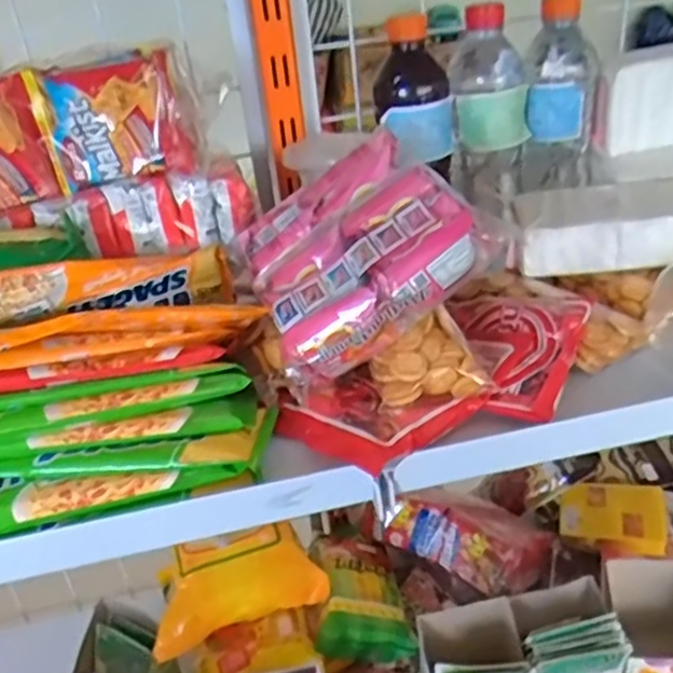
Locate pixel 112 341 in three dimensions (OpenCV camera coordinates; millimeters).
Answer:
(-147, 3, 465)

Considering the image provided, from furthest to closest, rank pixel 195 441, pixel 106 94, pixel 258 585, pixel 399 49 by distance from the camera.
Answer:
pixel 258 585 > pixel 399 49 > pixel 106 94 > pixel 195 441

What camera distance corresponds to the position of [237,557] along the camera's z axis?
639 mm

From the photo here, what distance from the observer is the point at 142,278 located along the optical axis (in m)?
0.498

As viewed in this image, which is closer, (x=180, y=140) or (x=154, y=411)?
(x=154, y=411)

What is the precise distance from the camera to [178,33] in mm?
583

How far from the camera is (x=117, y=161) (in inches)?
20.12

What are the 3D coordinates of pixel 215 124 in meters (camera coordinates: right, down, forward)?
(-0.104, -0.182, 0.610)

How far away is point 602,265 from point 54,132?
16.48 inches

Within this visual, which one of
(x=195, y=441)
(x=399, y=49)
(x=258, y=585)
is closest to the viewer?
(x=195, y=441)

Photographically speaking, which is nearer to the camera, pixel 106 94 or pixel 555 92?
pixel 106 94

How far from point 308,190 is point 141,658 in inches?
17.97

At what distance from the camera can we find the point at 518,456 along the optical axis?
17.43 inches

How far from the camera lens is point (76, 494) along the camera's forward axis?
0.416m

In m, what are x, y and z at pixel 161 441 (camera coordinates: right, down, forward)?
(-0.107, 0.064, 0.434)

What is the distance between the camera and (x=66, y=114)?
19.41 inches

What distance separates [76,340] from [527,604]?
44.3 centimetres

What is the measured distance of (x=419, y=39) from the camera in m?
0.570

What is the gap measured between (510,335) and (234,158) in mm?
289

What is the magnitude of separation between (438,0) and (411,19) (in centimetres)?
8.3

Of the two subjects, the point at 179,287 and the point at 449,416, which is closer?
the point at 449,416

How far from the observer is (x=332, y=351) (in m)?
0.434

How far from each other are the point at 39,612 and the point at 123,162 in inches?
23.25
